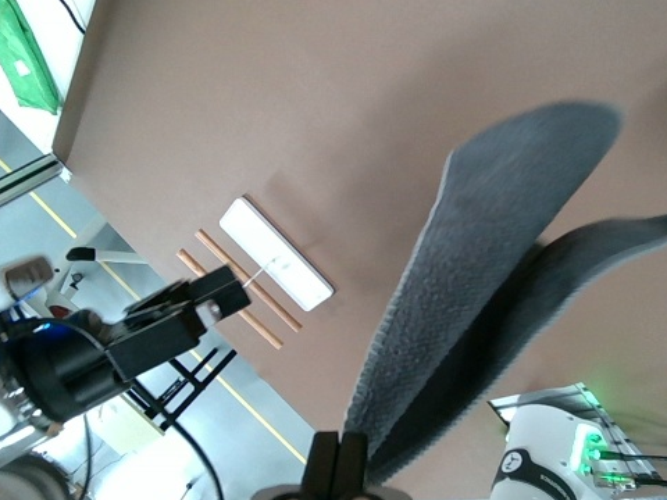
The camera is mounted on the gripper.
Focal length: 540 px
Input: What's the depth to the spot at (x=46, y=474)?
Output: 45.4 cm
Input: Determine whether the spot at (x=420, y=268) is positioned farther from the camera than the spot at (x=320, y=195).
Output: No
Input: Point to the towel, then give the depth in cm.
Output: (x=487, y=281), 19.0 cm
